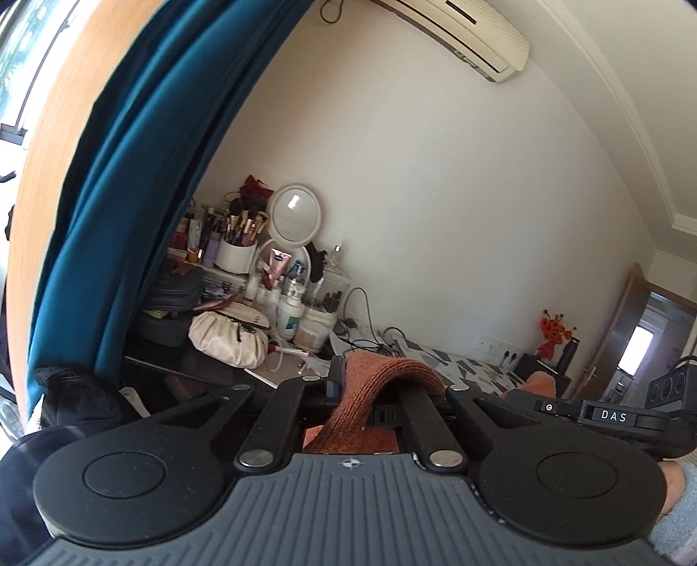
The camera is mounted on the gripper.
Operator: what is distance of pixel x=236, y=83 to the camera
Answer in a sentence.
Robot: The z-distance from the camera to pixel x=236, y=83 is 50.7 cm.
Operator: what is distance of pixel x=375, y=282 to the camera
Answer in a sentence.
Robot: The z-distance from the camera to pixel x=375, y=282 is 126.1 cm.
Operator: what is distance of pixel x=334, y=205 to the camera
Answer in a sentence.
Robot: The z-distance from the camera to pixel x=334, y=205 is 109.4 cm.
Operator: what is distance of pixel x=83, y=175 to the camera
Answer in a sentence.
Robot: The z-distance from the camera to pixel x=83, y=175 is 33.4 cm.
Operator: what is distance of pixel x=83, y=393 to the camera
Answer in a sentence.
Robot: The z-distance from the camera to pixel x=83, y=393 is 45.0 cm.
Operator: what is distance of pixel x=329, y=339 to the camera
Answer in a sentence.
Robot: The z-distance from the camera to pixel x=329, y=339 is 102.7 cm.
